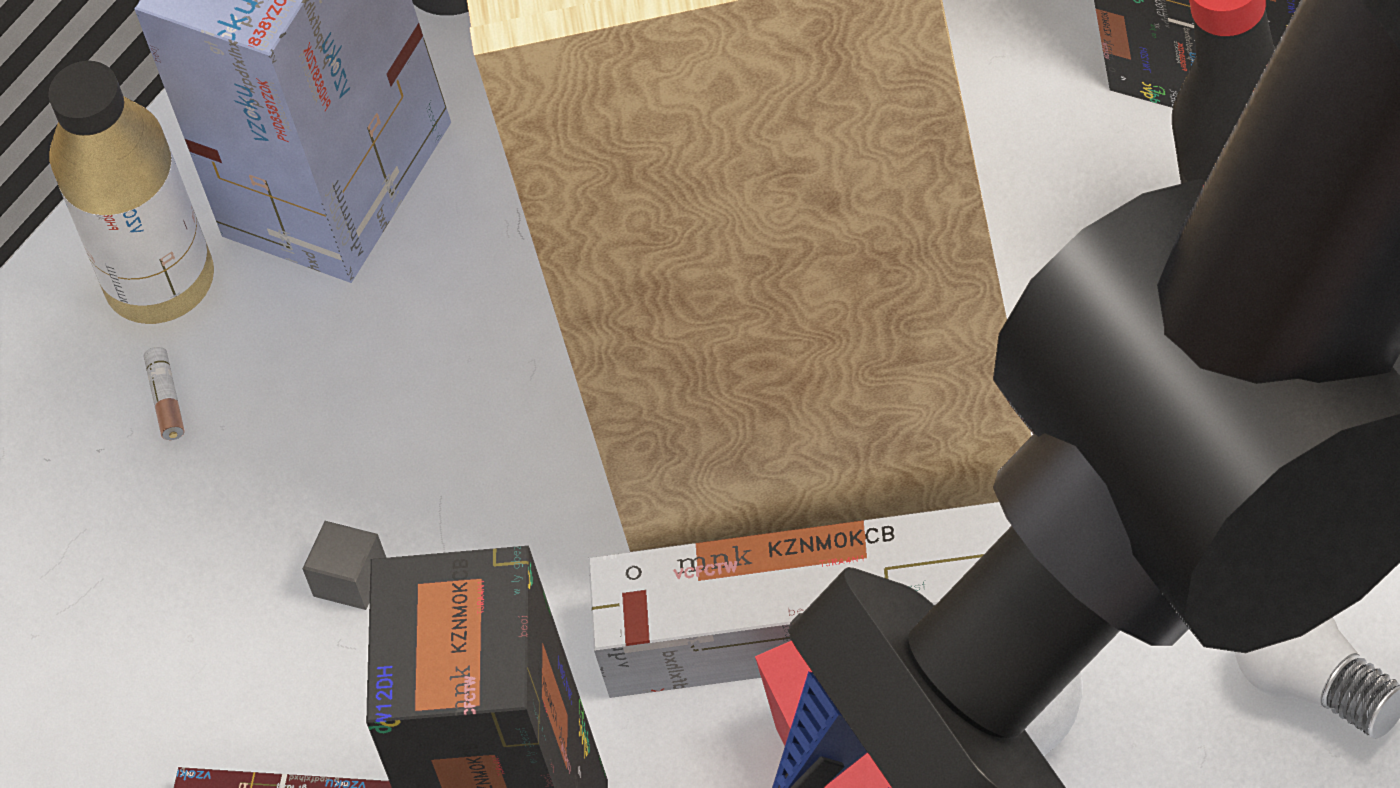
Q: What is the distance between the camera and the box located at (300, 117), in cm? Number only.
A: 274
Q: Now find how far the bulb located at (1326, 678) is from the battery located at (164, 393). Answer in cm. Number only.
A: 54
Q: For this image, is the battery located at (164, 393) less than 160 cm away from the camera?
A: no
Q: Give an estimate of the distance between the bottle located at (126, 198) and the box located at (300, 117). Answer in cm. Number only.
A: 9
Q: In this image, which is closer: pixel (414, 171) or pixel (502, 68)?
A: pixel (502, 68)
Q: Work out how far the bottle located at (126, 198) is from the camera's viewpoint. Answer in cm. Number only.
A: 277
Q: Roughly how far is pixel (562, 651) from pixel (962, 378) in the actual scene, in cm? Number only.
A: 20
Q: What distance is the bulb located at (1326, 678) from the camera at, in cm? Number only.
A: 262
